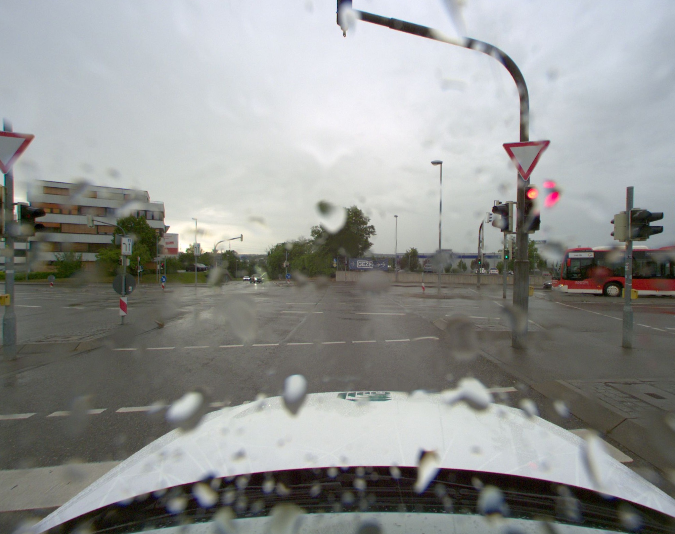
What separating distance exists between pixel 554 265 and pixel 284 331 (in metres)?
20.6

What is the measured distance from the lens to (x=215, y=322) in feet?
34.5

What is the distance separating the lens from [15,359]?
6.25 metres

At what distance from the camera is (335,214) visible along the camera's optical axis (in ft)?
170

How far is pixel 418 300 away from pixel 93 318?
43.0 ft

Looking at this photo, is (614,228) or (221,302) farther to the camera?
(221,302)

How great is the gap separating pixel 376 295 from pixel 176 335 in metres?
13.0

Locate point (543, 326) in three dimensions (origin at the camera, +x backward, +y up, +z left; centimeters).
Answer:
(-833, -155, -551)

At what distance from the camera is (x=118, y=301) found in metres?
9.02

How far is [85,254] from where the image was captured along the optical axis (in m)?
60.0

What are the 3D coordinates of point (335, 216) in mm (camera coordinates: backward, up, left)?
(-54014, 8181, 70)

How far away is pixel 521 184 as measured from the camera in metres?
6.06

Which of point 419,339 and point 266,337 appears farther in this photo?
point 266,337

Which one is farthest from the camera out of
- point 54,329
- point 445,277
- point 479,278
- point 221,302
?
point 445,277

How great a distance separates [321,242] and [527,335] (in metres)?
54.9

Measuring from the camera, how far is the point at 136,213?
6325 cm

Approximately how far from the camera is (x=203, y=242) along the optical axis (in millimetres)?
40215

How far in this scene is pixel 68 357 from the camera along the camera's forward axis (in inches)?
249

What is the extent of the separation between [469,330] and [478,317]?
3163 millimetres

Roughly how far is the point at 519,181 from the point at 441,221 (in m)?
13.7

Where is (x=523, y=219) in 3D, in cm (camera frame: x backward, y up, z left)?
(-589, 88, -352)

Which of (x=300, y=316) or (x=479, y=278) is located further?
(x=479, y=278)

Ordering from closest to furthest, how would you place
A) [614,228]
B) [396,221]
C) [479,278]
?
1. [614,228]
2. [479,278]
3. [396,221]
